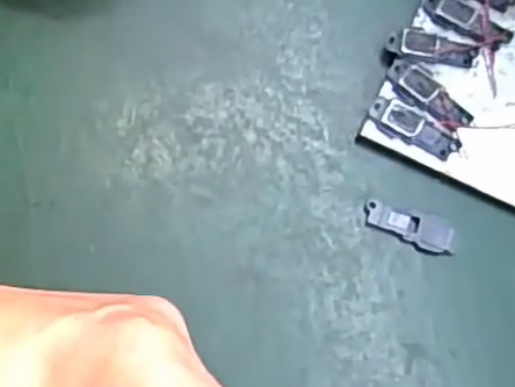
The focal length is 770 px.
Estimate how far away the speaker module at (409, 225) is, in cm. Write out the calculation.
Edges: (364, 217), (453, 241)
True size: about 3.9 cm
Apparent size = sqrt((453 - 364)^2 + (241 - 217)^2) = 92 px
Distance = focal length * true size / apparent size = 770 * 3.9 / 92 = 32.6 cm
